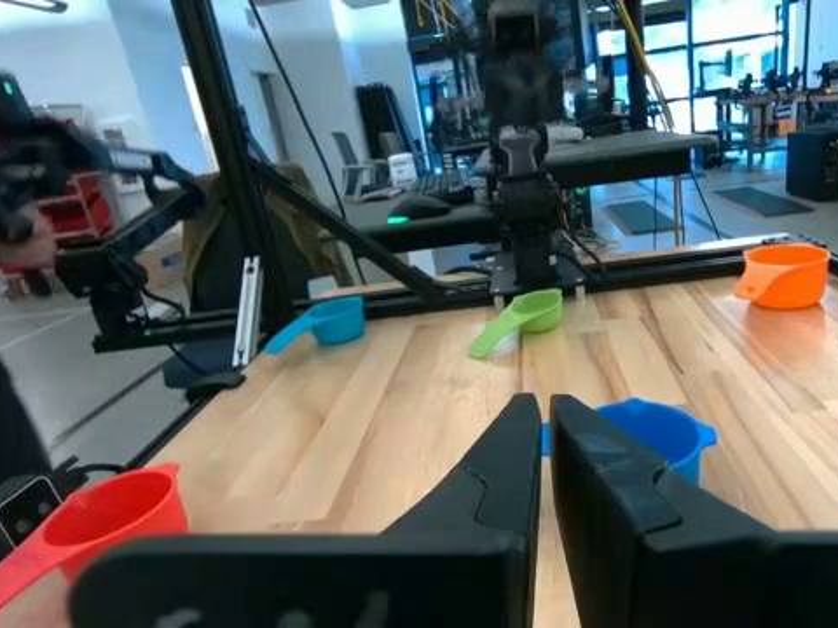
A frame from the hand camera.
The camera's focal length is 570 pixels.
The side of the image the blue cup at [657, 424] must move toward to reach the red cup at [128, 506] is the left.
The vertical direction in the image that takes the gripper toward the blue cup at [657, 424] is down.
